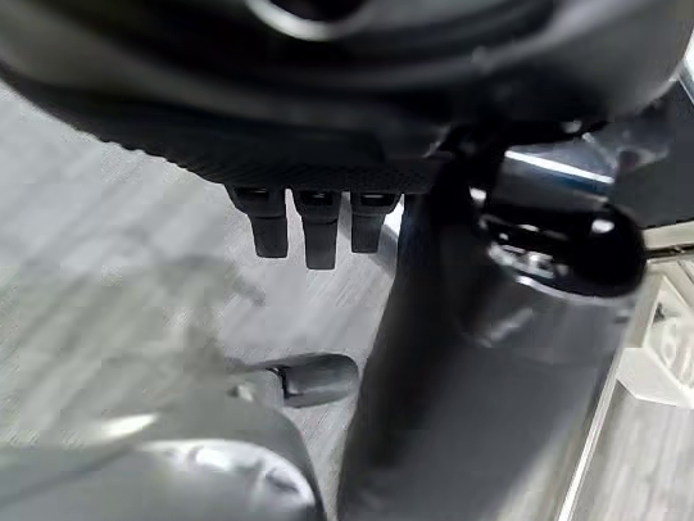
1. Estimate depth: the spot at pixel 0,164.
Along the camera's viewing axis, the spot at pixel 0,164 is 0.533 m out.
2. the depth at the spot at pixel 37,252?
The spot at pixel 37,252 lies at roughly 0.539 m from the camera.
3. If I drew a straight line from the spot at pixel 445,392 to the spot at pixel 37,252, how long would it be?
The real-world distance between the spot at pixel 445,392 and the spot at pixel 37,252 is approximately 0.636 m.
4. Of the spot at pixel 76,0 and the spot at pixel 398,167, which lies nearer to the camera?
Between the spot at pixel 398,167 and the spot at pixel 76,0, the nearer to the camera turns out to be the spot at pixel 76,0.
